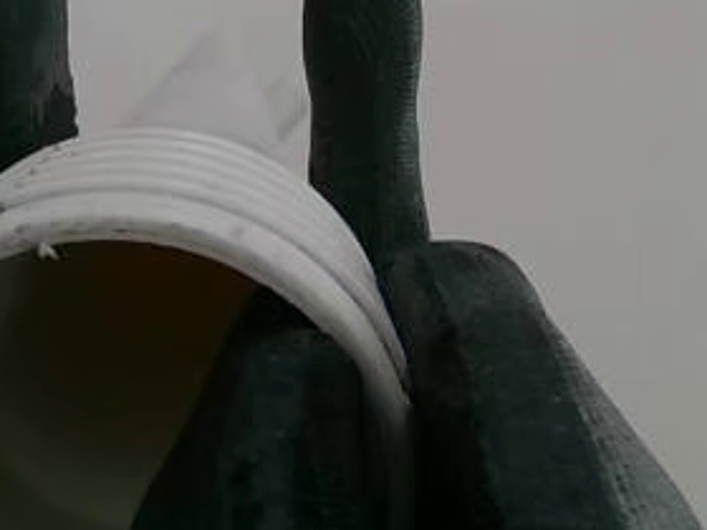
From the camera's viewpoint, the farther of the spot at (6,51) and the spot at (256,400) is the spot at (6,51).
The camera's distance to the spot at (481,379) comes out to 7.0 centimetres.
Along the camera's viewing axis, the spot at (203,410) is 6.9 centimetres out.
